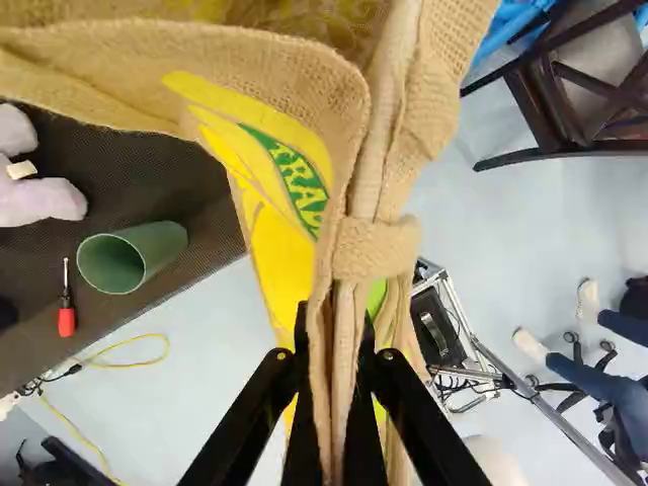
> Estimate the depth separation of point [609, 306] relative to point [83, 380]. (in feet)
0.9
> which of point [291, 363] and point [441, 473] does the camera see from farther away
point [291, 363]
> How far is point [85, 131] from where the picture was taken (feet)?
1.4
